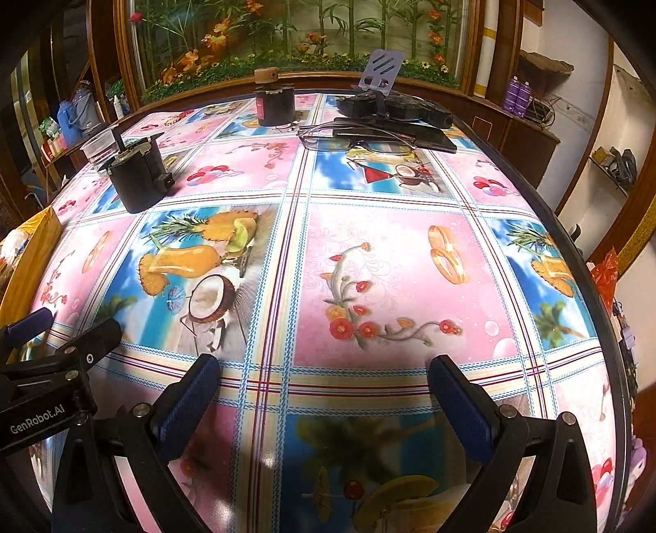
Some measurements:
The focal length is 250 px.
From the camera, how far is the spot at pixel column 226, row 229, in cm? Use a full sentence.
Measured from the camera, the spot at pixel column 226, row 229 is 17.4 cm away.
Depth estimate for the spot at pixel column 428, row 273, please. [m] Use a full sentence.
The z-distance from the camera to the spot at pixel column 428, row 273 is 0.150 m.
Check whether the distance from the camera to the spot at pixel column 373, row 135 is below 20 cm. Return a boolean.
False
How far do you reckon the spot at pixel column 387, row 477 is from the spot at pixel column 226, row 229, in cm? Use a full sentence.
The vector from the spot at pixel column 387, row 477 to the spot at pixel column 226, row 229 has a length of 18.2 cm.
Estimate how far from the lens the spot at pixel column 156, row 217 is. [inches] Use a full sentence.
The z-distance from the camera to the spot at pixel column 156, row 217 is 7.4 in.
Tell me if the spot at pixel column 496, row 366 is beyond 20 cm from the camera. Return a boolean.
False
